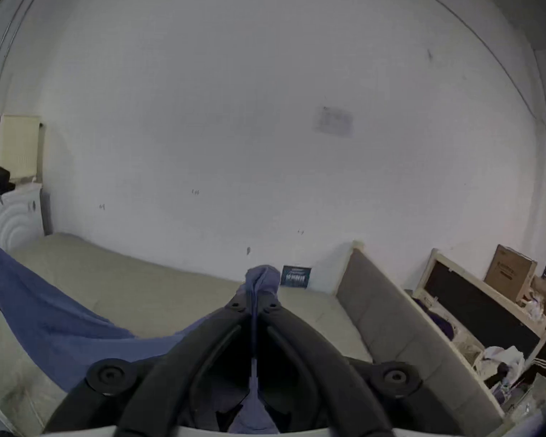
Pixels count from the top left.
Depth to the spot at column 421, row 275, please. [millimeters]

approximately 1390 millimeters

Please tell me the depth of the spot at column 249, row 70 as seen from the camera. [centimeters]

approximately 87.4 centimeters

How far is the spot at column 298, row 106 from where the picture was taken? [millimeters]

approximately 956 millimeters

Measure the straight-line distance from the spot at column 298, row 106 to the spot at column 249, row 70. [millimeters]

approximately 327 millimeters

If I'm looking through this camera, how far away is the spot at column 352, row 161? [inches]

approximately 42.0 inches

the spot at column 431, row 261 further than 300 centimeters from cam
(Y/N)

N

